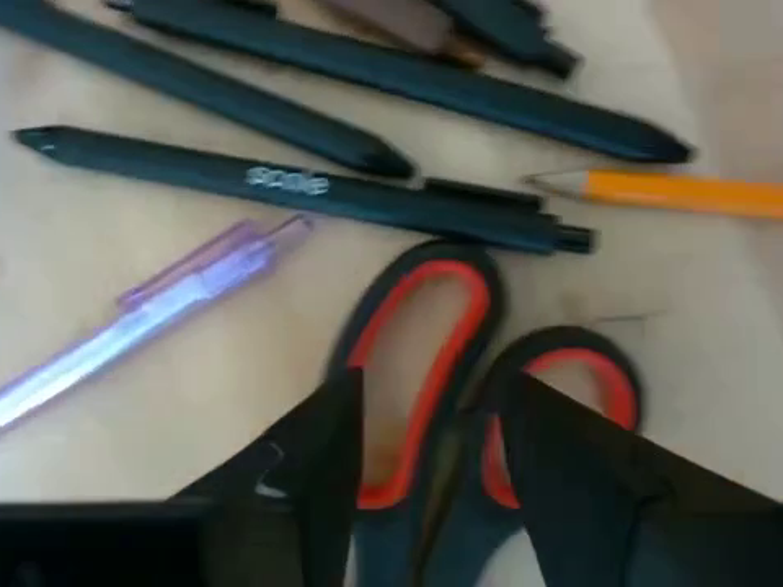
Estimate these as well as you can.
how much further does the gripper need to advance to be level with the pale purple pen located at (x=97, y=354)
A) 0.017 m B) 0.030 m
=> B
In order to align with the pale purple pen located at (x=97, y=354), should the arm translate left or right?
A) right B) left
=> B
